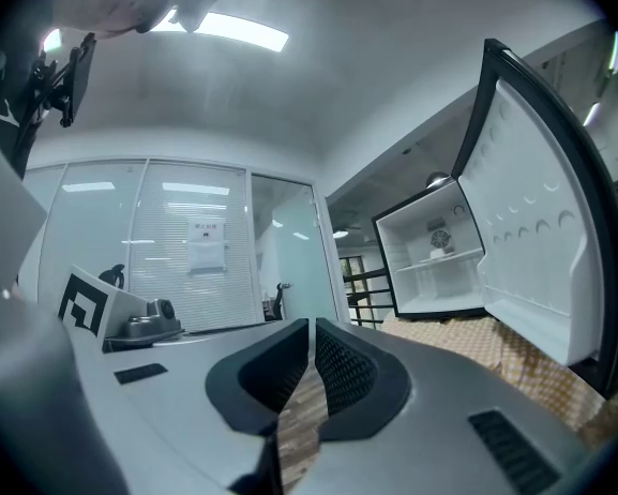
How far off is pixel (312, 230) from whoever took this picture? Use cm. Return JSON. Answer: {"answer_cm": 225.7}
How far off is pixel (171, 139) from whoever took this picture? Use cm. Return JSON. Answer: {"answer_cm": 126.6}
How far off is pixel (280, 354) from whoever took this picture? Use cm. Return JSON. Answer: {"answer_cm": 7.4}
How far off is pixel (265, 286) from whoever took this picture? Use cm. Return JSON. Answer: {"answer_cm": 183.4}
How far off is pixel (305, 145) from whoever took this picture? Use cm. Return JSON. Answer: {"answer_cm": 229.7}
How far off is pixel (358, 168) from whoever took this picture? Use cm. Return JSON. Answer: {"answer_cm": 179.7}
